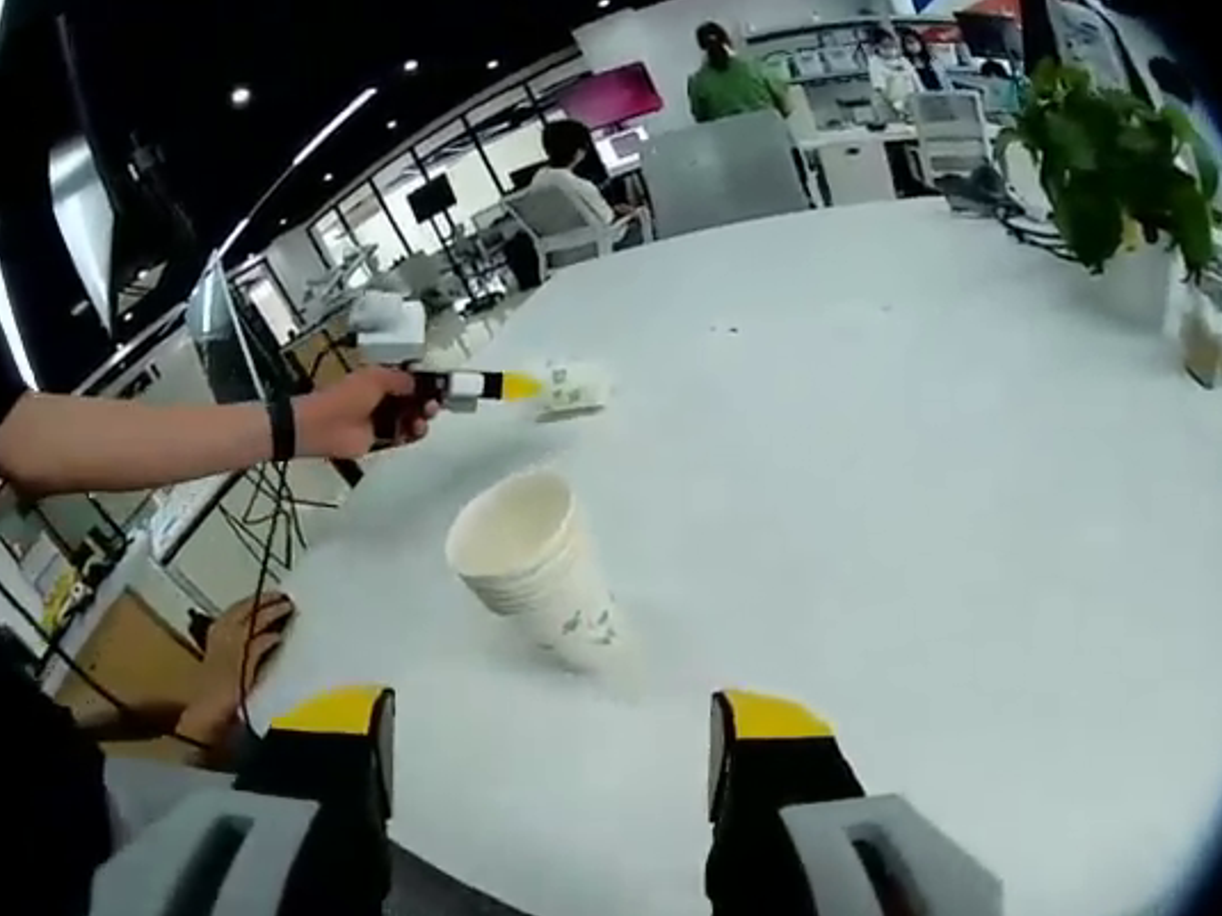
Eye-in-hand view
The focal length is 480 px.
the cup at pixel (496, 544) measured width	61 millimeters.
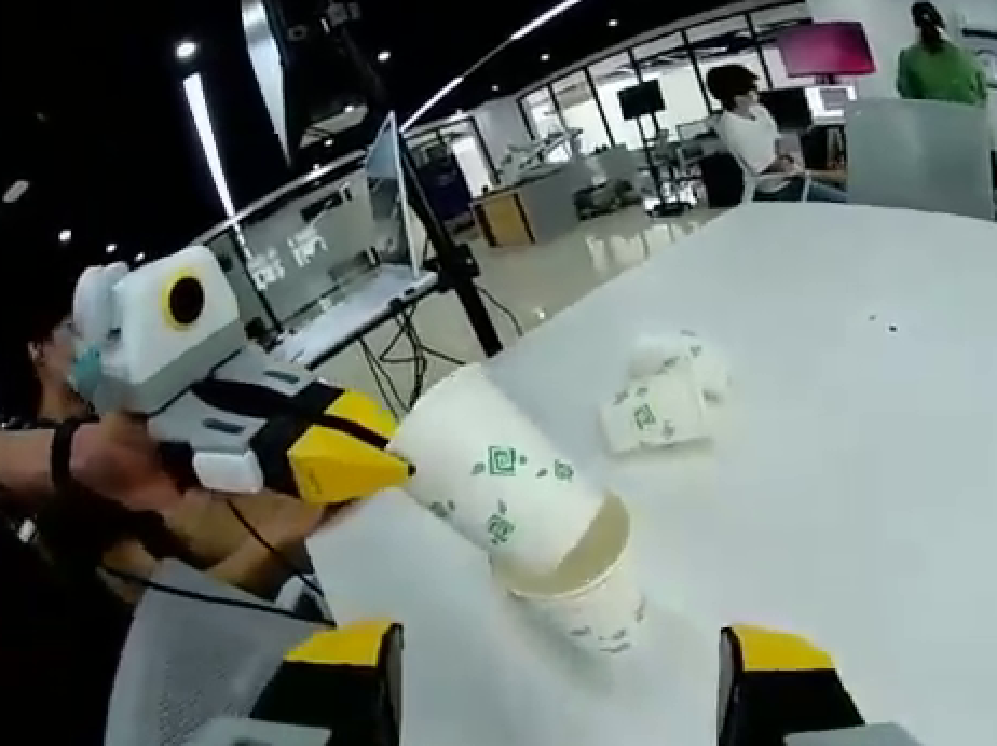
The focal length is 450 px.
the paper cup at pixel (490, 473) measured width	54 millimeters.
